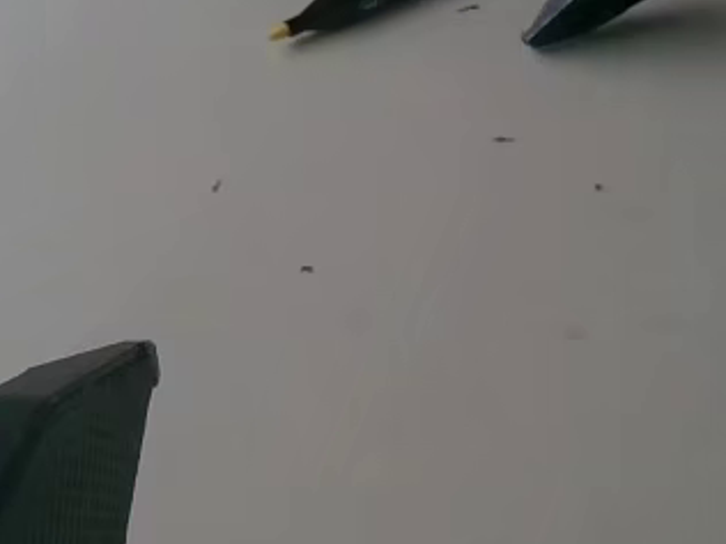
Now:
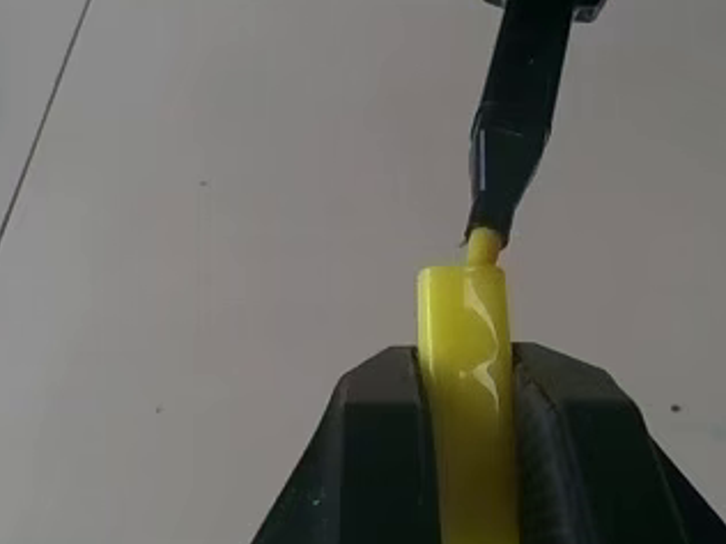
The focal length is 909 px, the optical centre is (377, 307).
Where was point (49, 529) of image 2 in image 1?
[12, 134]
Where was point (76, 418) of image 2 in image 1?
[63, 56]
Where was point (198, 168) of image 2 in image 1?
out of view
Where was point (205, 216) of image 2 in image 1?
out of view
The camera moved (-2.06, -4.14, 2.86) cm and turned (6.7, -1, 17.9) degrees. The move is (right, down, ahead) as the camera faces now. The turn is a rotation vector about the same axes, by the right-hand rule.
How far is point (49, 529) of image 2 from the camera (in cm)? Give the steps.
Match in image 1: (12, 134)
Lens distortion: small
With the camera's turn undone = (12, 134) rotated by (-6.7, 1, -17.9) degrees = (14, 357)
Shift in y = 357 − 529 = -172 px
Pixels from centre = 357 − 307 = 50 px
Depth = (focal length × move down − pixels from centre × move ahead) / shift = (909 × (-4.14) − 50 × 2.86) / (-172) = (-3763.26 − 143) / (-172) = -3906.26 / (-172) = 22.7 cm
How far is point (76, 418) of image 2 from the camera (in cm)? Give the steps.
Match in image 1: (63, 56)
Lens distortion: small
With the camera's turn undone = (63, 56) rotated by (-6.7, 1, -17.9) degrees = (42, 269)
Shift in y = 269 − 418 = -149 px
Pixels from centre = 269 − 307 = -38 px
Depth = (focal length × move down − pixels from centre × move ahead) / shift = (909 × (-4.14) − (-38) × 2.86) / (-149) = (-3763.26 − (-108.68)) / (-149) = -3654.58 / (-149) = 24.5 cm
